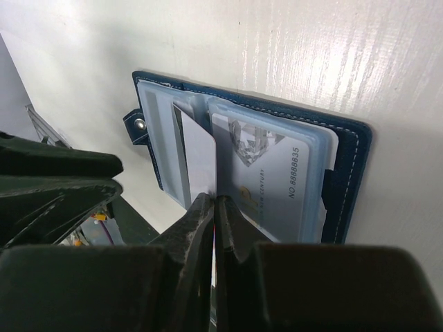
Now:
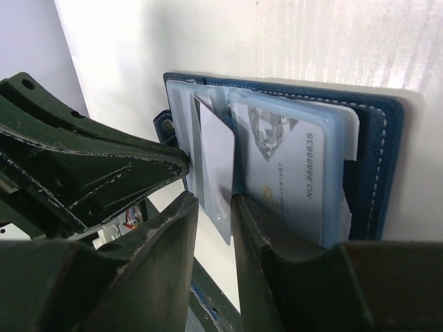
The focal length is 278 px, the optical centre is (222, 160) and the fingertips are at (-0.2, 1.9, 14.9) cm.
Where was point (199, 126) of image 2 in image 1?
[180, 132]
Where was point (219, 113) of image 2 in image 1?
[199, 120]
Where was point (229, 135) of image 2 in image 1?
[211, 142]
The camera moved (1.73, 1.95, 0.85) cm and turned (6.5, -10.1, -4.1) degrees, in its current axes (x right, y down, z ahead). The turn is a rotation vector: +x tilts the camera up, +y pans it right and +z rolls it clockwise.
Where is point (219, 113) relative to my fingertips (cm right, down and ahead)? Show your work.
In image 1: (199, 120)
Lens distortion: small
Corrected for the turn = (199, 120) rotated by (-6.5, 10.1, 4.1) degrees = (250, 152)
Disparity in y = 152 − 113 = 39 px
Pixels from centre = 152 − 160 = -8 px
Depth = (focal length × move down − pixels from centre × move ahead) / disparity = (278 × 1.95 − (-8) × 0.85) / 39 = (542.1 − (-6.8)) / 39 = 548.9 / 39 = 14.1 cm
Right of the camera = (x − centre x) × depth / focal length = (219 − 222) × 14.1 / 278 = -0.2 cm
Down from the camera = (y − centre y) × depth / focal length = (113 − 160) × 14.1 / 278 = -2.4 cm
Offset = (right, down, depth) − fingertips = (-0.2, -2.4, 14.1) − (-0.2, 1.9, 14.9) = (0.0, -4.3, -0.8) cm
If I closed now, would that point be between the fingertips? no
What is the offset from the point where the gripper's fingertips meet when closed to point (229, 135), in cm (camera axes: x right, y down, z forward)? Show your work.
In image 1: (211, 142)
Lens distortion: small
Corrected for the turn = (211, 142) rotated by (-6.5, 10.1, 4.1) degrees = (260, 175)
Disparity in y = 175 − 135 = 40 px
Pixels from centre = 175 − 160 = 15 px
Depth = (focal length × move down − pixels from centre × move ahead) / disparity = (278 × 1.95 − 15 × 0.85) / 40 = (542.1 − 12.75) / 40 = 529.35 / 40 = 13.2 cm
Right of the camera = (x − centre x) × depth / focal length = (229 − 222) × 13.2 / 278 = 0.3 cm
Down from the camera = (y − centre y) × depth / focal length = (135 − 160) × 13.2 / 278 = -1.2 cm
Offset = (right, down, depth) − fingertips = (0.3, -1.2, 13.2) − (-0.2, 1.9, 14.9) = (0.5, -3.1, -1.7) cm
If I closed now, would that point be between the fingertips? no
